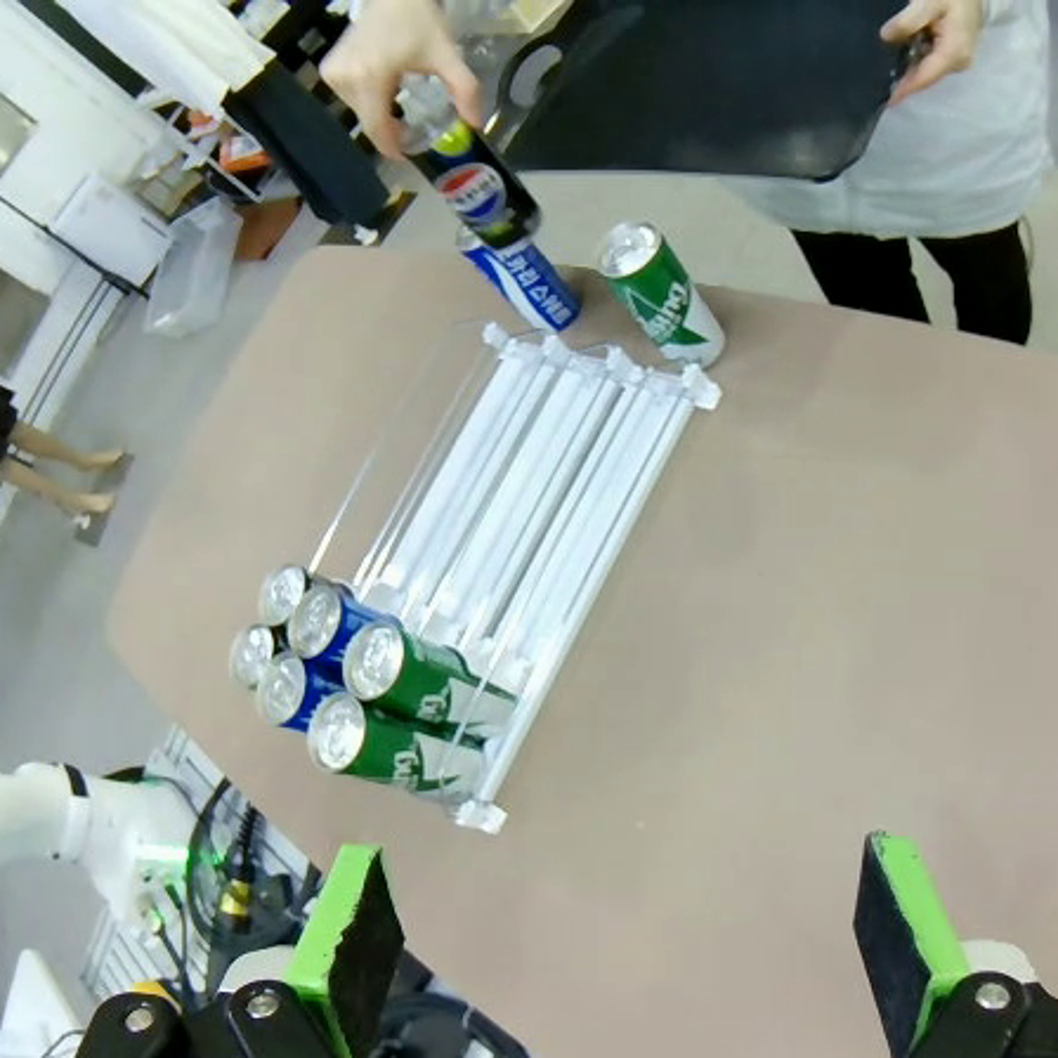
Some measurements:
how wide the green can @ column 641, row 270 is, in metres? 0.049 m
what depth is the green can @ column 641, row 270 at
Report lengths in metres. 0.567 m
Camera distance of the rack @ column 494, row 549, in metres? 0.697 m
